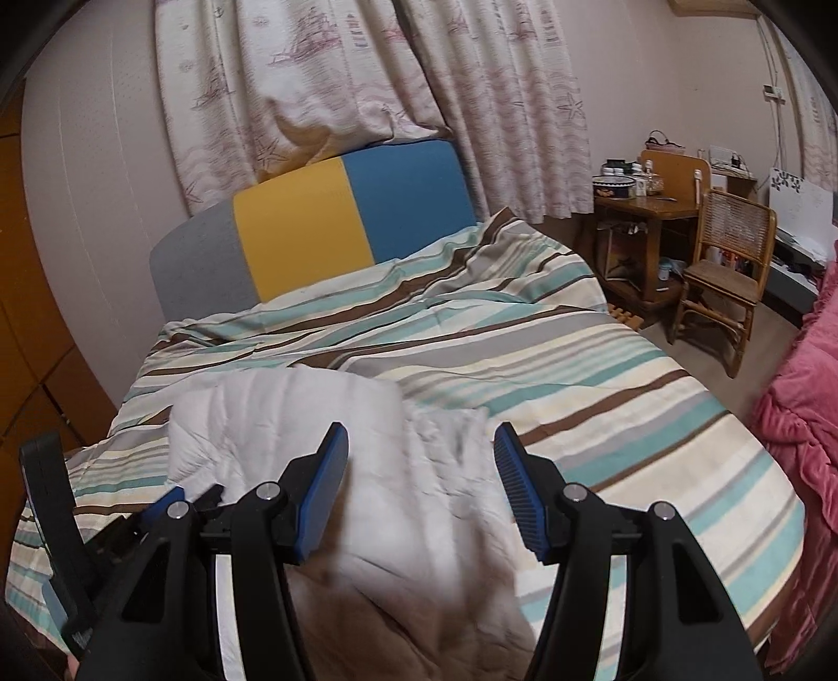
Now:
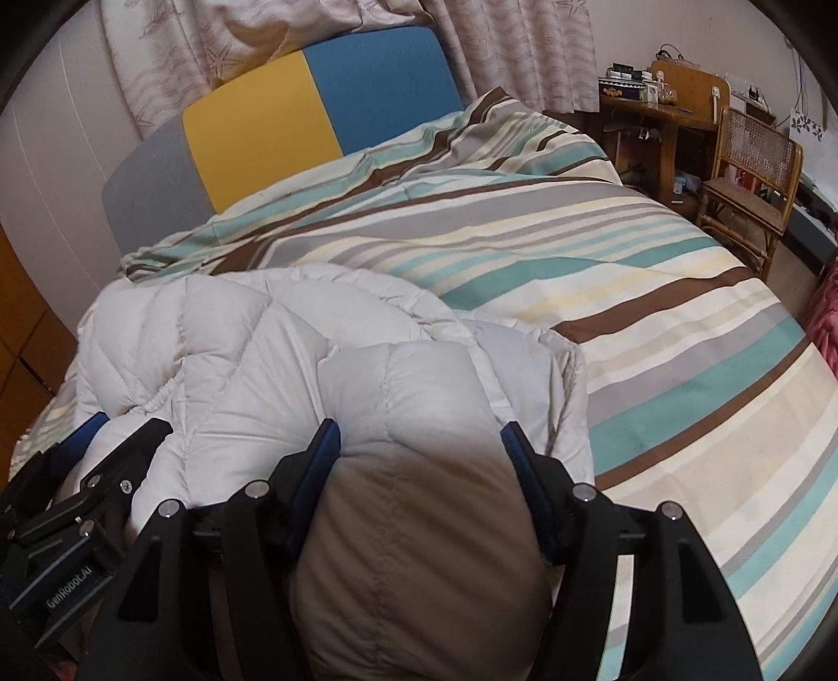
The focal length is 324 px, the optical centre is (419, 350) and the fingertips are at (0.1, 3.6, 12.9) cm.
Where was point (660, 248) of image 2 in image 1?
[613, 367]
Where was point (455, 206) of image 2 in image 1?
[476, 341]
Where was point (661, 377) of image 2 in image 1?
[596, 451]
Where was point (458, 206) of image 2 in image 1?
[478, 340]
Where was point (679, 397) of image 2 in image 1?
[607, 461]
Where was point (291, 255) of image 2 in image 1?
[364, 371]
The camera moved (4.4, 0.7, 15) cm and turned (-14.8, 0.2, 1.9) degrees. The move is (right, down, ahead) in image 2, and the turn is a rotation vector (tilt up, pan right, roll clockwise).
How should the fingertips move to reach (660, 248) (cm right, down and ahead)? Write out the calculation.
Match in image 1: (613, 367)
Lens distortion: too large to triangulate
Depth by eye ≈ 20.0 cm
Right of the camera ≈ 19.8 cm
Down from the camera ≈ -8.4 cm
From the fingertips = (right, down, depth) - fingertips = (19.8, -8.4, 20.0) - (0.1, 3.6, 12.9) = (19.7, -12.0, 7.1) cm
Between the fingers? no
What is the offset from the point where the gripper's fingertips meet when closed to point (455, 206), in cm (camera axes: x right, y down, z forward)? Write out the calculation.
Match in image 1: (476, 341)
Lens distortion: too large to triangulate
Depth by eye ≈ 28.4 cm
Right of the camera ≈ 3.4 cm
Down from the camera ≈ -13.6 cm
From the fingertips = (right, down, depth) - fingertips = (3.4, -13.6, 28.4) - (0.1, 3.6, 12.9) = (3.3, -17.2, 15.5) cm
Between the fingers? no
